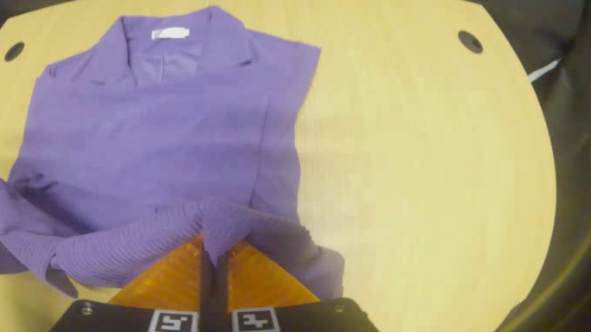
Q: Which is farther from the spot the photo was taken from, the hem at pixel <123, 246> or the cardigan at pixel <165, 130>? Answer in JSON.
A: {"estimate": "cardigan"}
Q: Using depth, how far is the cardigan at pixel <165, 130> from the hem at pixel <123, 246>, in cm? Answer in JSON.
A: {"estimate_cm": 16.7}
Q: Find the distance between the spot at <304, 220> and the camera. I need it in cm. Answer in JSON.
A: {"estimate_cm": 26.6}
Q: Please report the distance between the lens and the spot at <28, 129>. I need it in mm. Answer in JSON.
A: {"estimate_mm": 223}
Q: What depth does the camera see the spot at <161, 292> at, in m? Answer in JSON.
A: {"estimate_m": 0.089}
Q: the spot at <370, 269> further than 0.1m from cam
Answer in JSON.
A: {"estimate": true}
